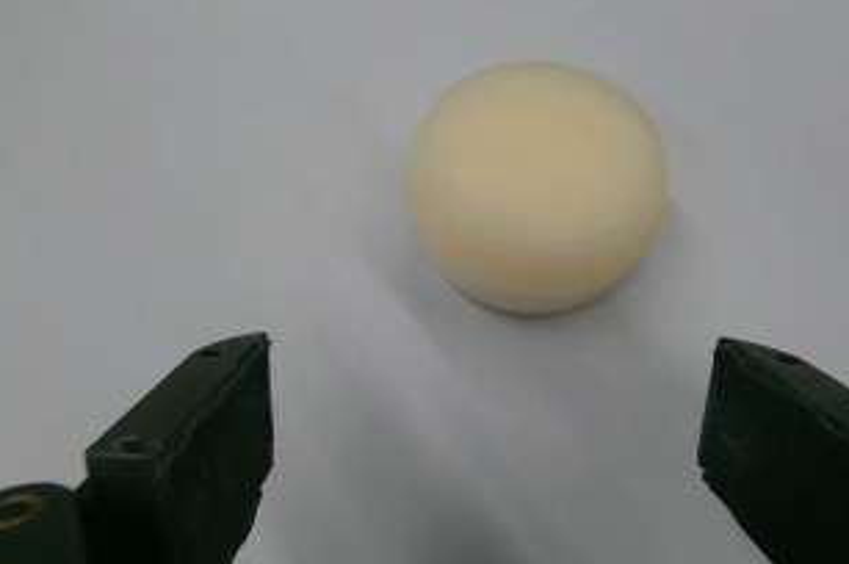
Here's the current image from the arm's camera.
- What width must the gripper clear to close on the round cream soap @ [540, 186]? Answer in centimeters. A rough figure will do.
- 6 centimeters.
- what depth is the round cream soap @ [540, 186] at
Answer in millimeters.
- 144 millimeters.
